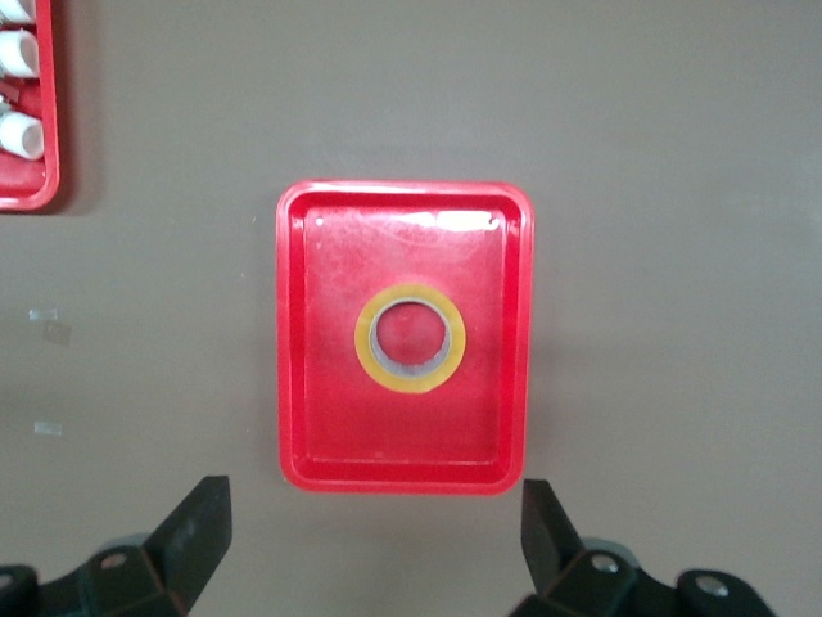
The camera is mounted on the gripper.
With only a small cloth at hand, which would be harder to cover completely, the plain red tray near [355, 241] or the tape? The plain red tray.
If only a small patch of counter is free, is the tape the better one to put there rather than the plain red tray near [355, 241]? Yes.
